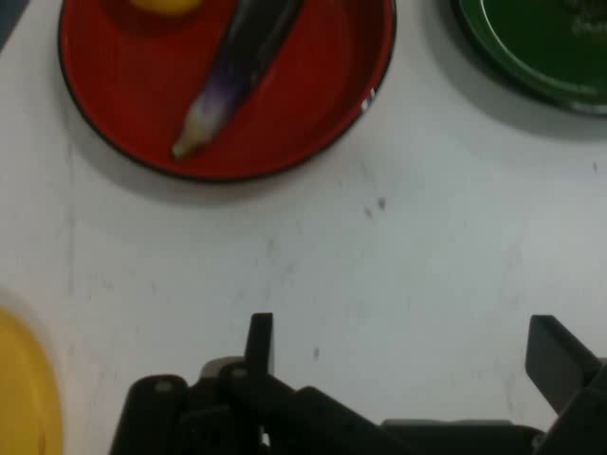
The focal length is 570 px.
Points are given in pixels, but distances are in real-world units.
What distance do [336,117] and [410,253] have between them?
0.361ft

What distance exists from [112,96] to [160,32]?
64mm

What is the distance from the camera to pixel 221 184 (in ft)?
1.375

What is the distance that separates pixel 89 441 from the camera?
381 millimetres

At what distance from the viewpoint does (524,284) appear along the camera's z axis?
0.398 m

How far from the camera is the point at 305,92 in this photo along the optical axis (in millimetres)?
430

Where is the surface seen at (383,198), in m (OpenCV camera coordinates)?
(0.057, -0.020, 0.414)

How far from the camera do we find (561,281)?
398 mm

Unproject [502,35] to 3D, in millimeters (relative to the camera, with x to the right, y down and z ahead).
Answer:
(148, -144, 434)

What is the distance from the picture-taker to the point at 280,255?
407mm

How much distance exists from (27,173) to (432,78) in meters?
0.308

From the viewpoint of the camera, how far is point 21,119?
0.436 metres

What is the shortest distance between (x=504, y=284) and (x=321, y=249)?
0.128 metres

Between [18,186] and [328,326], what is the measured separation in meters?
0.247

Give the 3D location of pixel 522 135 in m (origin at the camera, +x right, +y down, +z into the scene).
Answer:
(0.159, -0.067, 0.422)

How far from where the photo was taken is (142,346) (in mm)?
394

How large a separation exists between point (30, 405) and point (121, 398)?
55 mm

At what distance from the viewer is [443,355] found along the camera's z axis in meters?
0.388
